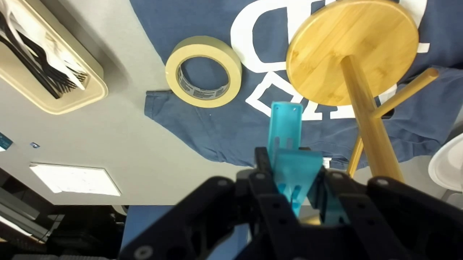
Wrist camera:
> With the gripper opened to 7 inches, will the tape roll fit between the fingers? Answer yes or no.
Yes
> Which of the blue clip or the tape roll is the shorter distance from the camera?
blue clip
